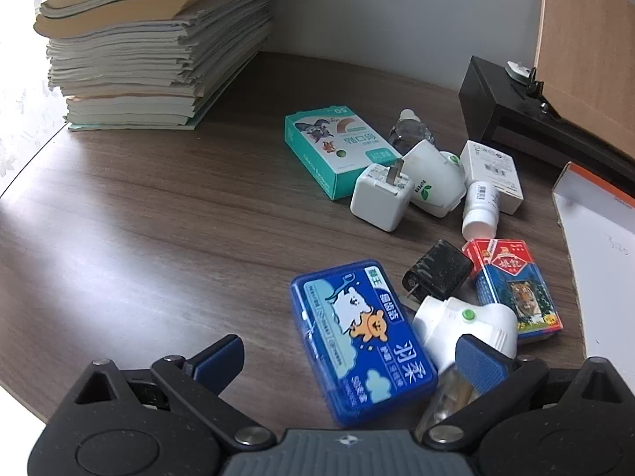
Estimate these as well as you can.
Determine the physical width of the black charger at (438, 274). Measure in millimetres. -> 34
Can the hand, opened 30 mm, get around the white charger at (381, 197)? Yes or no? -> No
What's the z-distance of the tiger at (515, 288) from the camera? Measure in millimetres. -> 226
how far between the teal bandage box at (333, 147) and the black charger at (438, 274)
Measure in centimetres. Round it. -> 14
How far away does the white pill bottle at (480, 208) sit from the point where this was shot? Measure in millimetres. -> 256
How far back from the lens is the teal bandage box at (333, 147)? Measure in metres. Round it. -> 0.27
